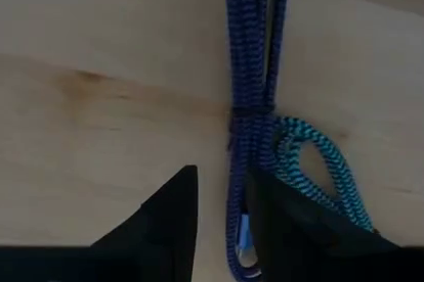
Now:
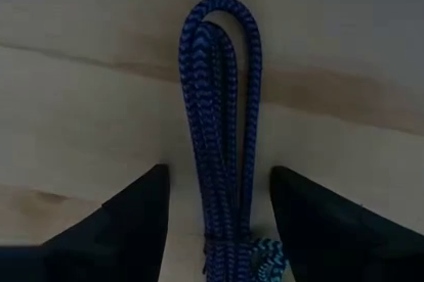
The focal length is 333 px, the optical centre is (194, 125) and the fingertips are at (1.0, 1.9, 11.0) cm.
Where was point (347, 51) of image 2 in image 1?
out of view
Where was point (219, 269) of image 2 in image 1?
[244, 145]
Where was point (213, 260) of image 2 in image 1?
[239, 136]
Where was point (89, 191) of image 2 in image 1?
[129, 71]
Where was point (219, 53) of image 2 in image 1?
out of view
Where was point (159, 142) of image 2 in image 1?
[192, 21]
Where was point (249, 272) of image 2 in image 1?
[270, 149]
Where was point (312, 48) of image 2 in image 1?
out of view
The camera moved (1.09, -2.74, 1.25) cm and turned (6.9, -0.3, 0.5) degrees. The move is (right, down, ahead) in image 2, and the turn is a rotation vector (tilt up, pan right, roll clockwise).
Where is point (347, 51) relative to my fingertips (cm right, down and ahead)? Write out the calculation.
Same point in image 1: out of view, so can't triangulate
Depth by eye ≈ 9.7 cm
Right of the camera = (x − centre x) × depth ÷ focal length = (347 − 194) × 9.7 ÷ 333 = 4.5 cm
Down from the camera = (y − centre y) × depth ÷ focal length = (51 − 125) × 9.7 ÷ 333 = -2.2 cm
Offset = (right, down, depth) − fingertips = (4.5, -2.2, 9.7) − (1.0, 1.9, 11.0) = (3.5, -4.1, -1.3) cm
Is that point where the fingertips would close? no
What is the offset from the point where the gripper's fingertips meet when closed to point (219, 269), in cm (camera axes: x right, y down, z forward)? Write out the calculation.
Same point in image 1: (244, 145)
Lens distortion: small
Without the rotation = (244, 145) rotated by (-6.9, 0.3, -0.5) degrees = (247, 185)
Disparity in y = 185 − 269 = -84 px
Pixels from centre = 185 − 125 = 60 px
Depth = (focal length × move down − pixels from centre × move ahead) ÷ disparity = (333 × (-2.74) − 60 × 1.25) ÷ (-84) = (-912.42 − 75) ÷ (-84) = -987.42 ÷ (-84) = 11.8 cm
Right of the camera = (x − centre x) × depth ÷ focal length = (219 − 194) × 11.8 ÷ 333 = 0.9 cm
Down from the camera = (y − centre y) × depth ÷ focal length = (269 − 125) × 11.8 ÷ 333 = 5.1 cm
Offset = (right, down, depth) − fingertips = (0.9, 5.1, 11.8) − (1.0, 1.9, 11.0) = (-0.1, 3.2, 0.8) cm
Is that point where the fingertips would close? no
